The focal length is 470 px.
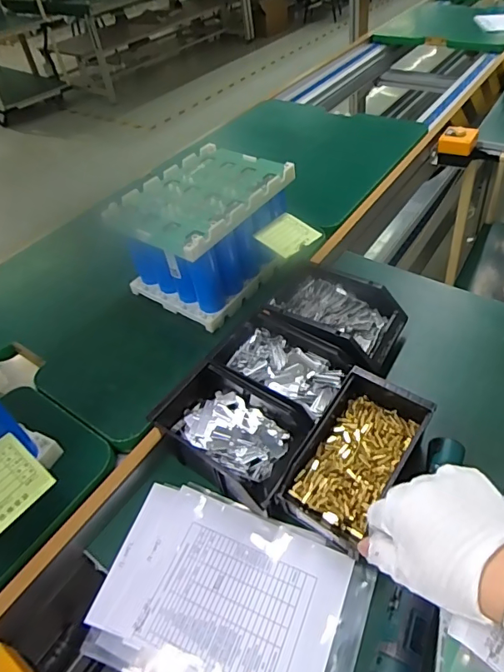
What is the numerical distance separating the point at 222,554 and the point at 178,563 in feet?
0.155

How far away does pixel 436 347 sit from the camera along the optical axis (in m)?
0.678

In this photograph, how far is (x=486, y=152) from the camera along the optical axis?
1.041 metres

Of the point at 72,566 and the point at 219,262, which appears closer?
the point at 72,566

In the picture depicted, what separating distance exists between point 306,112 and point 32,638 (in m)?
1.202

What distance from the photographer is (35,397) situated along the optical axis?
66.7 cm

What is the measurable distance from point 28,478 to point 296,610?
29.9cm

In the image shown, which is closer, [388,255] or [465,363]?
[465,363]

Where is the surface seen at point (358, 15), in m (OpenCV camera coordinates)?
(0.385, -1.163, 1.544)

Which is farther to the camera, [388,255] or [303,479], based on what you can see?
[388,255]

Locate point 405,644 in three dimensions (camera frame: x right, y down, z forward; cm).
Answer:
(13.3, 26.0, 42.9)

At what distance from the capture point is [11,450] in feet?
1.682

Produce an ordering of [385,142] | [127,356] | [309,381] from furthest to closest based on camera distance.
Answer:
[385,142], [127,356], [309,381]

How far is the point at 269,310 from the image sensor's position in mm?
676

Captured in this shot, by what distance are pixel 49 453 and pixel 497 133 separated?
1.196 m

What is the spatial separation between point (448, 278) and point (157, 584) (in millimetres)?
1152

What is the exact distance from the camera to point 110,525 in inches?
22.76

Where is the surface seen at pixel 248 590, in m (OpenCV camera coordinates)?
(-0.001, 0.252, 0.509)

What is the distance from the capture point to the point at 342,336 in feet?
2.004

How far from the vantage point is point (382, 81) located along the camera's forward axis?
1639mm

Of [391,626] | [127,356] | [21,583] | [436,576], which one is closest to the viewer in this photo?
[436,576]

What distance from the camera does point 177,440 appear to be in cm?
61.2

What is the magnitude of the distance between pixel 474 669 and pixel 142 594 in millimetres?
325
